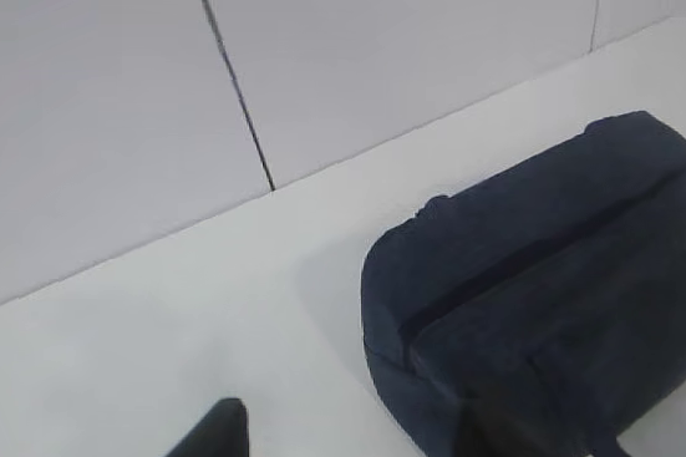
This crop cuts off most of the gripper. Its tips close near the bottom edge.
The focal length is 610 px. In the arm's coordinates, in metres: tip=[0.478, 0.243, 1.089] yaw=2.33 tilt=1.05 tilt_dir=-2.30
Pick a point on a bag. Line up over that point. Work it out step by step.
Bag: pixel (549, 288)
Going straight down, the gripper lands: below the image
Error right in the image ~ 0.085 m
Error up in the image ~ 0.144 m
Image right, in the arm's axes = (cos(yaw), sin(yaw)) = (cos(2.33), sin(2.33)) = (-0.688, 0.725)
Image up, in the arm's axes = (-sin(yaw), cos(yaw)) = (-0.725, -0.688)
Move = error right * image right + error up * image up = 0.085 * (-0.688, 0.725) + 0.144 * (-0.725, -0.688) = (-0.163, -0.037) m
New position = tip + move = (0.478, 0.243) + (-0.163, -0.037) = (0.315, 0.206) m
Distance to move = sqrt((-0.163)**2 + (-0.037)**2) = 0.167 m
Lined up already (within 0.02 m)? 0.167 >= 0.02, so no
